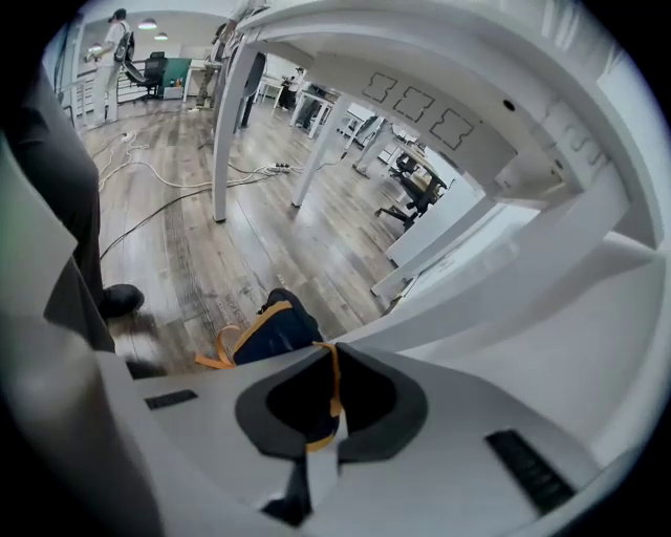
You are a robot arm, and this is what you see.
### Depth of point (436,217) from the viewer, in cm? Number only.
83.8

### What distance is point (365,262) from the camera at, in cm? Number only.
95.5

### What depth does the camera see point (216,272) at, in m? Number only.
0.518

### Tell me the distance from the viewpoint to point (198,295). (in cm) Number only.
44.3

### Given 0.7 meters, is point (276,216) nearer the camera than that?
No.

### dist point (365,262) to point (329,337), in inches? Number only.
20.4

